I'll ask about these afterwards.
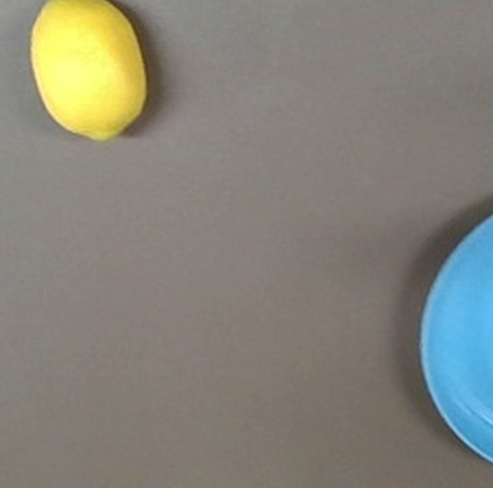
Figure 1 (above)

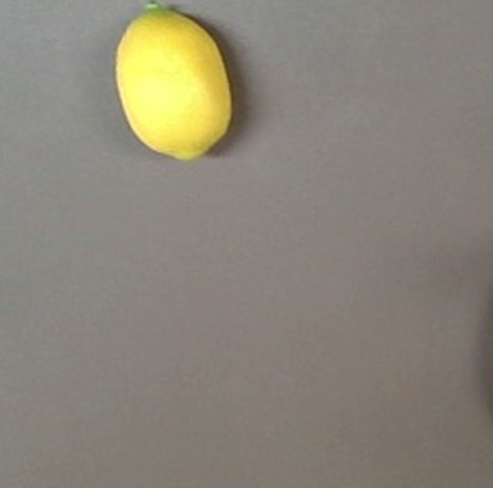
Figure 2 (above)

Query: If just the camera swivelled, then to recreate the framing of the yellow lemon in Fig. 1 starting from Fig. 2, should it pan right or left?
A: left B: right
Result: B: right
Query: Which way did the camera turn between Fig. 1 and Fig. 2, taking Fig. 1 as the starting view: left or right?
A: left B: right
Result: A: left
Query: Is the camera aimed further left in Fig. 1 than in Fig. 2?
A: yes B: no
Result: B: no
